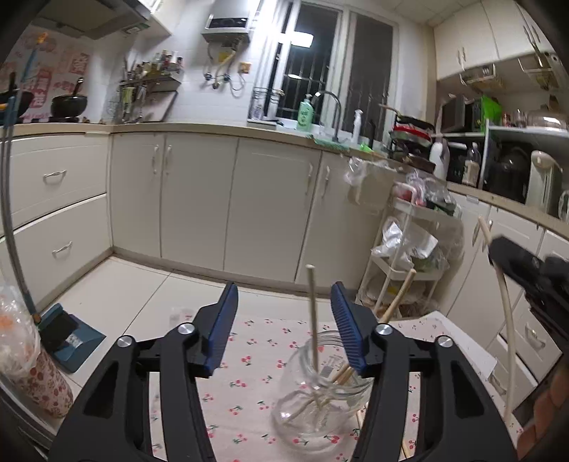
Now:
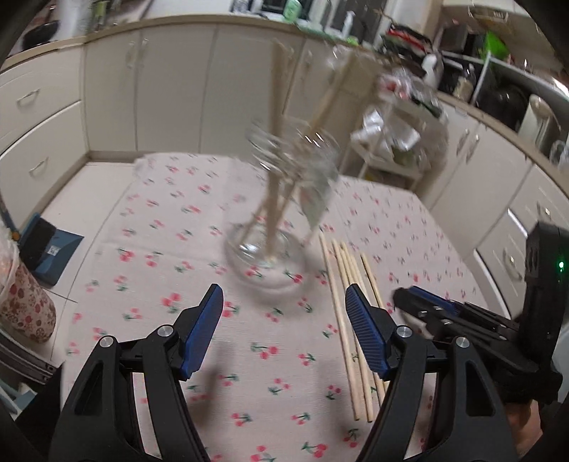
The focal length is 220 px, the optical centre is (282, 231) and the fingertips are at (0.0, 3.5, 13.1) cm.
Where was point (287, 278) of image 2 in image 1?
[327, 441]
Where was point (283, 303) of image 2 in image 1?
[323, 459]
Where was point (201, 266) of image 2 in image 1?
[254, 438]
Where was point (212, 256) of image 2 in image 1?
[263, 428]
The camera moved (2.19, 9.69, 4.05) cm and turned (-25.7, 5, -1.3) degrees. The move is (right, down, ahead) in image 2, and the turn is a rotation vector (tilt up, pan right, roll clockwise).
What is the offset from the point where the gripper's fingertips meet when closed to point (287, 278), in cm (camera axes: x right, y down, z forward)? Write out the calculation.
Same point in image 1: (327, 441)
Lens distortion: too large to triangulate
Estimated depth: about 19.8 cm
Right of the camera: about 0.5 cm
Down from the camera: about 4.4 cm
Offset = (right, down, depth) - fingertips = (0.5, 4.4, 19.8) - (0.0, 3.5, 13.1) = (0.5, 0.9, 6.7) cm
Between the fingers? no
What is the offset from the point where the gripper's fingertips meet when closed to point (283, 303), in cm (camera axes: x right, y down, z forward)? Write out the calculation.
Same point in image 1: (323, 459)
Lens distortion: too large to triangulate
Estimated depth: about 17.8 cm
Right of the camera: about 0.1 cm
Down from the camera: about 6.1 cm
Offset = (right, down, depth) - fingertips = (0.1, 6.1, 17.8) - (0.0, 3.5, 13.1) = (0.1, 2.6, 4.7) cm
Between the fingers? no
